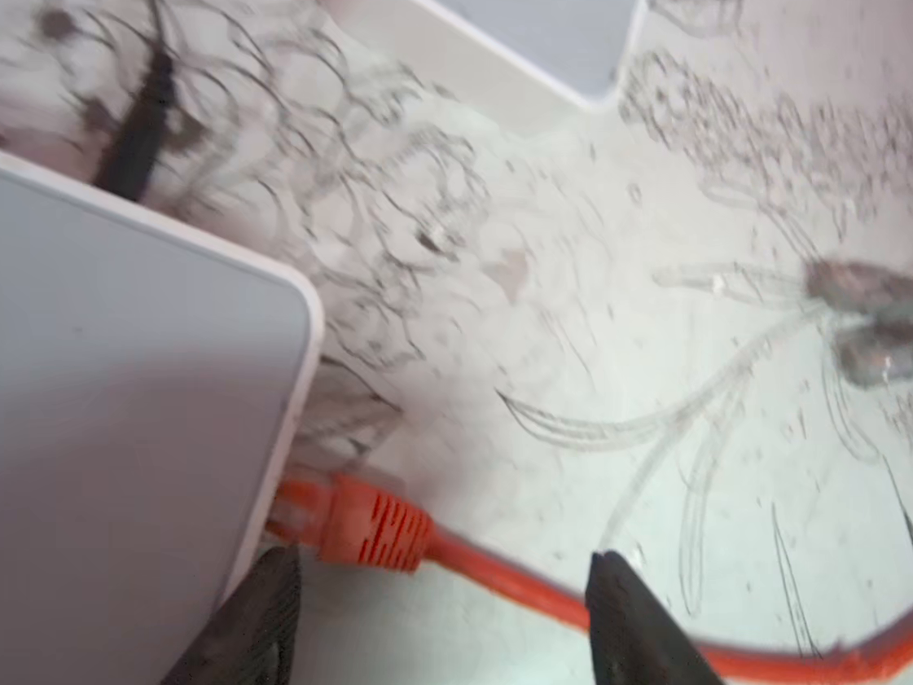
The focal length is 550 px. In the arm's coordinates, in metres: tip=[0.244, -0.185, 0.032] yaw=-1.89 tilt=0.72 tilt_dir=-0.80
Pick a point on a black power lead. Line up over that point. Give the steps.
Black power lead: pixel (128, 160)
Spot straight below the gripper: (412, 563)
Gap right in the image: about -0.055 m
Gap up in the image: about 0.070 m
Image right, in the arm's axes = (cos(yaw), sin(yaw)) = (cos(-1.89), sin(-1.89)) = (-0.314, -0.949)
Image up, in the arm's axes = (-sin(yaw), cos(yaw)) = (0.949, -0.314)
Move = gap right * image right + gap up * image up = -0.055 * (-0.314, -0.949) + 0.070 * (0.949, -0.314) = (0.084, 0.030) m
Target = tip + move = (0.244, -0.185) + (0.084, 0.030) = (0.328, -0.155) m
Distance to move = sqrt(0.084^2 + 0.030^2) = 0.089 m
Lined up already (within 0.02 m)? 0.089 >= 0.02, so no
